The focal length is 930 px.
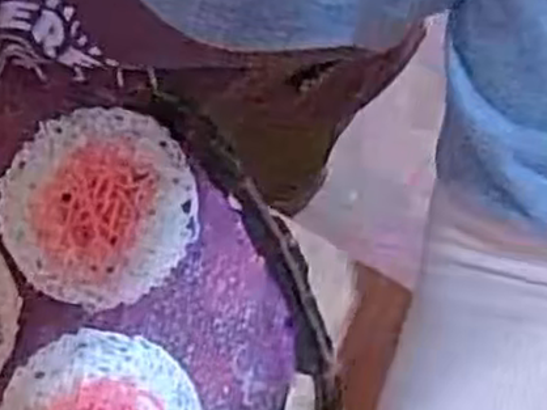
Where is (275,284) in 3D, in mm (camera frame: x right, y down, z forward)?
(1, 32, 379)

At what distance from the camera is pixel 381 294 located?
1.273 feet

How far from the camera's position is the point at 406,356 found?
30.0 cm

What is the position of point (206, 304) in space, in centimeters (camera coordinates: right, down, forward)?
(-2.7, 4.0, 38.3)

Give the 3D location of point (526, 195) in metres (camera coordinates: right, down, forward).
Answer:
(0.070, -0.003, 0.262)

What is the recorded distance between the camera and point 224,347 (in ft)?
1.242

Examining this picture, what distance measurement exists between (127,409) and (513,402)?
166 mm

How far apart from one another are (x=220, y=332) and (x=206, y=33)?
0.127 metres

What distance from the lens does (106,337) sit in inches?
14.83

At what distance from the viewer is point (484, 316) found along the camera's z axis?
280 mm

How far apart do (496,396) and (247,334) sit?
0.136 meters

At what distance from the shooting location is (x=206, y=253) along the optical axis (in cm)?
38.5

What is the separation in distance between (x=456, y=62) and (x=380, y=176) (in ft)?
1.693

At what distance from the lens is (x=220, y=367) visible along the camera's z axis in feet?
1.238

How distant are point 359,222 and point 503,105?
53.4 cm

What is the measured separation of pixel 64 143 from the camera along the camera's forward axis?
0.393 meters

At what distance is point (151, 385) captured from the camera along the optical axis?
14.60 inches

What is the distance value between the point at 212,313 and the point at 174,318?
0.016 meters
